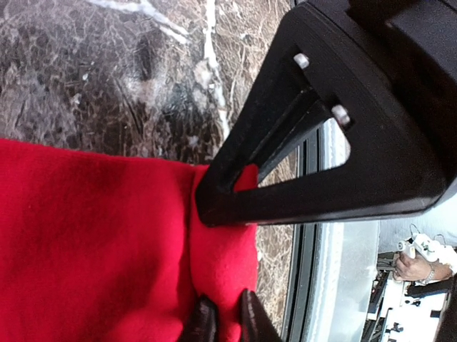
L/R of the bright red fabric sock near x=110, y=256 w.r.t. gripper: Left
